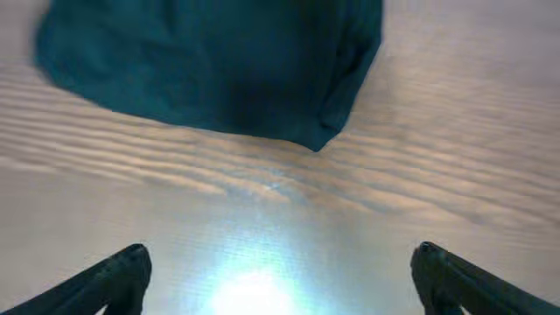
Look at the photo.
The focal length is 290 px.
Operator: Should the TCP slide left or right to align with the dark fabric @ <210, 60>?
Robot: left
